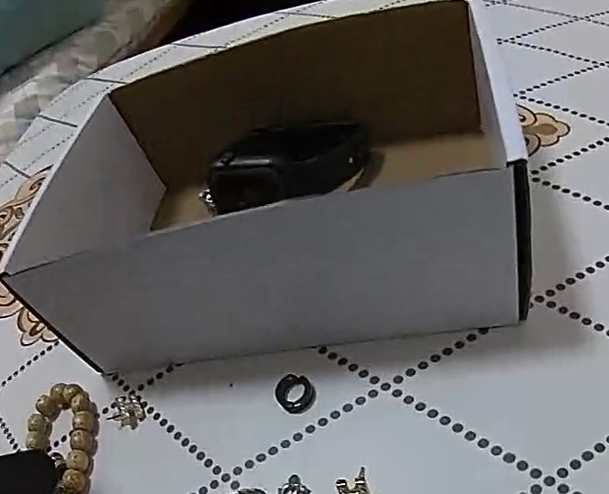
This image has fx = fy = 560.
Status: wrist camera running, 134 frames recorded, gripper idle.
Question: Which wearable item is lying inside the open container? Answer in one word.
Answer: Watch

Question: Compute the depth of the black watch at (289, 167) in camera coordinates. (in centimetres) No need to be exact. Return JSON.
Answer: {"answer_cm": 23}

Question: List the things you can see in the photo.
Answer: There is an open white box, a black watch, a beaded bracelet, a small black ring and several small shiny trinkets on a patterned tablecloth.

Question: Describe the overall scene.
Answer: An open white cardboard box with a brown interior sits on a white tablecloth patterned with dotted diamond lines, and a black watch lies inside it. In front of the box are a tan beaded bracelet, a small black ring and a few shiny metallic trinkets. Some patterned fabric is visible in the background at the upper left.

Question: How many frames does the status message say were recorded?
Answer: 134 frames

